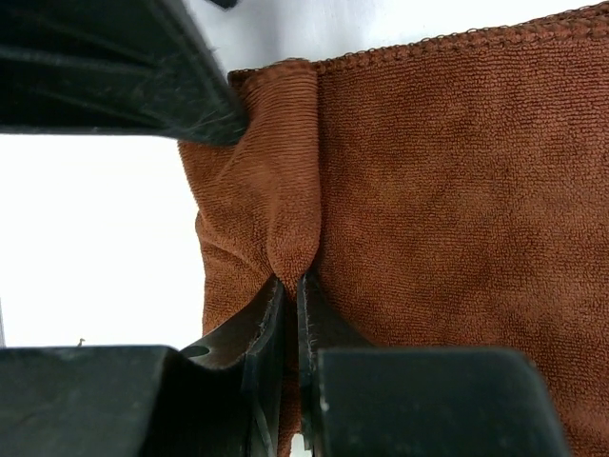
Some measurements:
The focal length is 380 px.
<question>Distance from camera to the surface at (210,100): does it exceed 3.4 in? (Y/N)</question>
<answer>Y</answer>
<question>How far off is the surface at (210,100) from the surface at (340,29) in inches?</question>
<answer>3</answer>
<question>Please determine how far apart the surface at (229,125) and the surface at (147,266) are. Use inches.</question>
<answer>4</answer>
